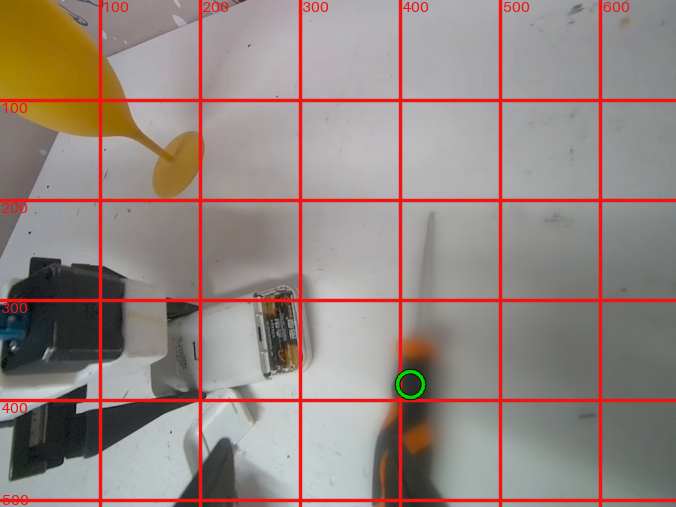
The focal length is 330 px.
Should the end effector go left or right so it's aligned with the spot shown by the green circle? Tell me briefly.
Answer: The spot shown by the green circle? right.
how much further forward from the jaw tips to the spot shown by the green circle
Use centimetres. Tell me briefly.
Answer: Approx. 5.7cm.
